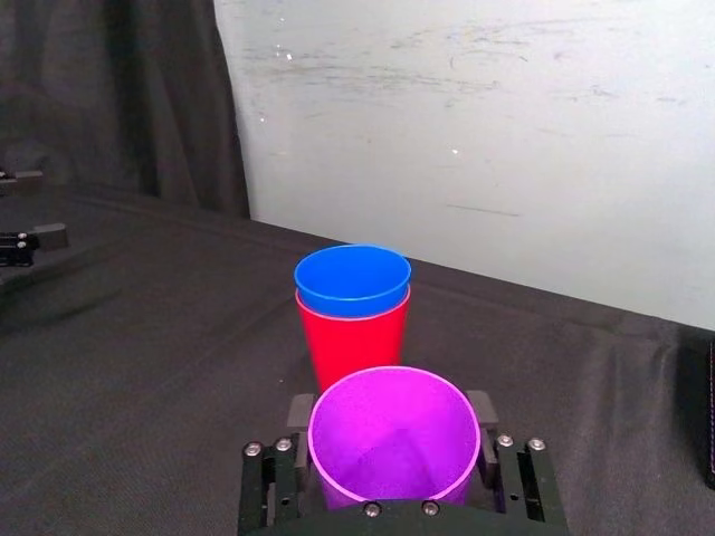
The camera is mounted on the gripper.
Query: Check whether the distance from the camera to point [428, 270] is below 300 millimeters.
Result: no
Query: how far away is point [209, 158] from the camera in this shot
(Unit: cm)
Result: ~85.0 centimeters
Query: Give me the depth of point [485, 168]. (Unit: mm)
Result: ~669 millimeters
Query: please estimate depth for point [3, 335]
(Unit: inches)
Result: ~14.1 inches
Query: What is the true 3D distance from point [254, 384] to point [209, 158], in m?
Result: ~0.666 meters
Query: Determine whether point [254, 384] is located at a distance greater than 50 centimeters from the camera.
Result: no
